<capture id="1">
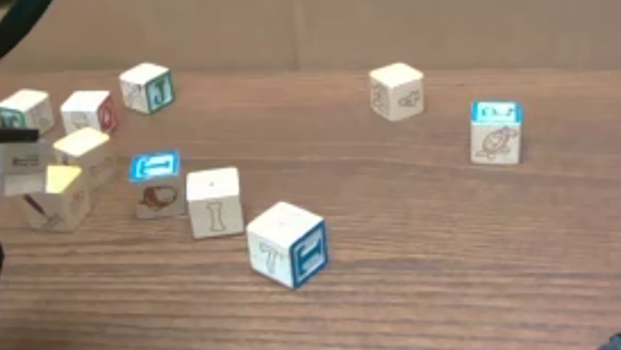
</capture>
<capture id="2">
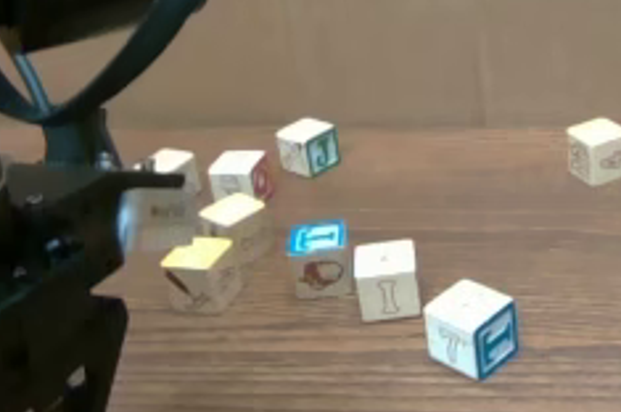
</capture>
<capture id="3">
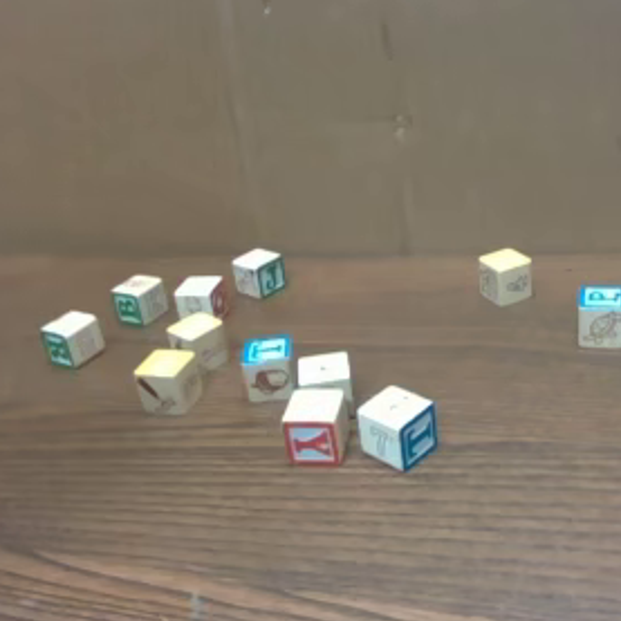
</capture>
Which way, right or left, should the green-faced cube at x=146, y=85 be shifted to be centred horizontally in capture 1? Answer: right
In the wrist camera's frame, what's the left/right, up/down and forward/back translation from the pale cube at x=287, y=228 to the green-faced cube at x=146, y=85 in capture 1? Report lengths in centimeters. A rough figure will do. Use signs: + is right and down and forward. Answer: -10, -8, 20
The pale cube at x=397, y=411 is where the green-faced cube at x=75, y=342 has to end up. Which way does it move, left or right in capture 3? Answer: right
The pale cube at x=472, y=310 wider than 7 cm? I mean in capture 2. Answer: No.
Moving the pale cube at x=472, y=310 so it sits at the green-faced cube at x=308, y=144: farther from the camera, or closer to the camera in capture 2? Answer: farther
